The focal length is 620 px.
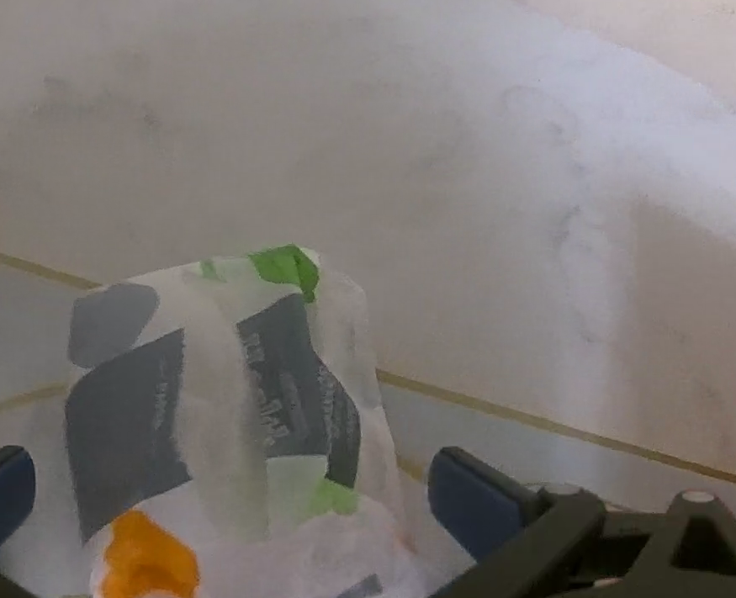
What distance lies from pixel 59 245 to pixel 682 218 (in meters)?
0.286

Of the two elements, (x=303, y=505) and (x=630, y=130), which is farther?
(x=630, y=130)

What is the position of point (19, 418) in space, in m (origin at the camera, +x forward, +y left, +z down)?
(0.171, 0.108, 0.038)

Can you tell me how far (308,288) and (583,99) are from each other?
23.7 cm

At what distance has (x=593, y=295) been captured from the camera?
0.244 metres

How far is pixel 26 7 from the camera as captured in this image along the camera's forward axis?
11.64 inches

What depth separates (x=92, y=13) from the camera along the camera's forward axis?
29.7 cm

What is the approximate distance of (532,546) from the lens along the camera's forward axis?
7.7 centimetres

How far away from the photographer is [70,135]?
0.242 meters

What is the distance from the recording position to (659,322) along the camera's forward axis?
9.61 inches

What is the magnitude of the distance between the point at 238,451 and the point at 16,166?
0.177 meters

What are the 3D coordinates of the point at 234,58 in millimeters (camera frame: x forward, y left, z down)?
(288, 63, -120)

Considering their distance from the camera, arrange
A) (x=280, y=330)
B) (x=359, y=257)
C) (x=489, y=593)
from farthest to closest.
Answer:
(x=359, y=257) → (x=280, y=330) → (x=489, y=593)

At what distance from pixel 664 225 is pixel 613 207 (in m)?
0.030

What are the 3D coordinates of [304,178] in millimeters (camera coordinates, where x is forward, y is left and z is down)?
(250, 25, -49)

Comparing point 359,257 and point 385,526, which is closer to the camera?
point 385,526

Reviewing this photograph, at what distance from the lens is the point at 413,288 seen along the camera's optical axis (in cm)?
22.9

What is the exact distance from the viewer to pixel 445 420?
20.1 cm

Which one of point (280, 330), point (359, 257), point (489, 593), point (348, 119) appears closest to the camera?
point (489, 593)

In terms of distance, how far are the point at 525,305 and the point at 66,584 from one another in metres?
0.185

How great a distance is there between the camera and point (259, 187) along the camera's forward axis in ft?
0.795

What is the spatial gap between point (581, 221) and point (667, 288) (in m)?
0.049

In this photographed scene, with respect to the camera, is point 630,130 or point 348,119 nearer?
point 348,119
